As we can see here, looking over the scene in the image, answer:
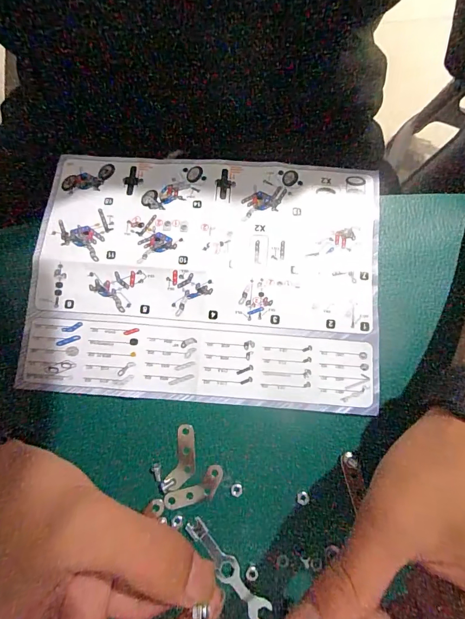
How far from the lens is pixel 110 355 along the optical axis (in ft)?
0.744

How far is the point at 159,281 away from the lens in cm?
23.7

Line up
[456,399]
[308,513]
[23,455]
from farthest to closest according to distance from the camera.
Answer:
[308,513] > [456,399] > [23,455]

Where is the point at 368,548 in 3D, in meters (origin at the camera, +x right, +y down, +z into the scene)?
(0.054, 0.096, 0.144)

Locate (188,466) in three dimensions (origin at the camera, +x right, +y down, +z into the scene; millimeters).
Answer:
(-26, 96, 220)

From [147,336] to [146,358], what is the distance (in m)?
0.014

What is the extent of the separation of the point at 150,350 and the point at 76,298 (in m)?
0.060

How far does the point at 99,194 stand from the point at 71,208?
0.069 feet

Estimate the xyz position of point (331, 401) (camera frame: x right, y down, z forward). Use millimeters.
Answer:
(62, 57, 226)

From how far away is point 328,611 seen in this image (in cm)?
13.7

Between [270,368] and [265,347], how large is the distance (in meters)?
0.014

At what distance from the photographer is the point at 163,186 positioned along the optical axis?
25.3 cm

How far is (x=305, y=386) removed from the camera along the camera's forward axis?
0.751ft

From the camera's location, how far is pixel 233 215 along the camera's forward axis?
24.6 cm

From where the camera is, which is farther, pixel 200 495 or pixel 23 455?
pixel 200 495

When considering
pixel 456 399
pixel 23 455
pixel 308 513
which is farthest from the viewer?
pixel 308 513

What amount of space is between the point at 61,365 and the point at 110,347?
0.032 m

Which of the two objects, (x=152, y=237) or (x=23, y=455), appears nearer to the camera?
(x=23, y=455)

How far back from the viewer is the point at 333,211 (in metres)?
0.247

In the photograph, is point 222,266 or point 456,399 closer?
point 456,399

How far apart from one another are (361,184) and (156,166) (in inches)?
5.70

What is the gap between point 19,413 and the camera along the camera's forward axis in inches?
8.56

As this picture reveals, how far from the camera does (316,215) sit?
24.6 cm
